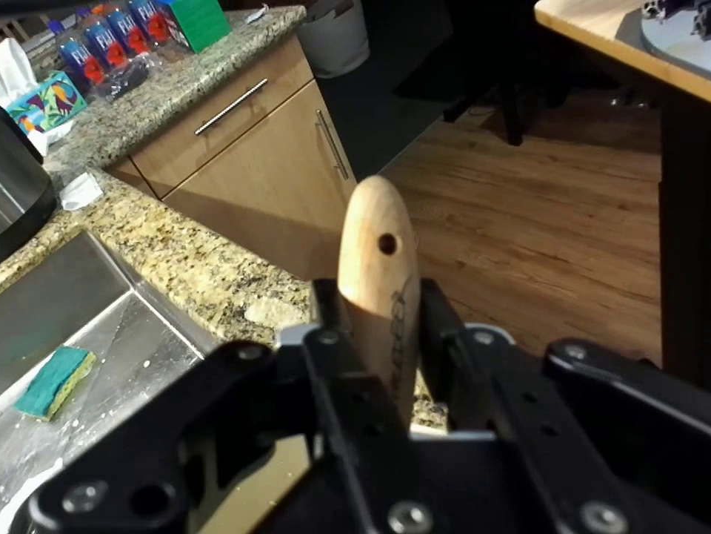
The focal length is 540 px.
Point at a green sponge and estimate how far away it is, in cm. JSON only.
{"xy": [54, 382], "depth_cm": 78.9}
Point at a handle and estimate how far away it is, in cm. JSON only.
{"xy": [378, 251], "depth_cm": 15.0}
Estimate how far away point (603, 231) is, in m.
1.481
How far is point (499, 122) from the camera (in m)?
2.019
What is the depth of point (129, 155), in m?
1.053
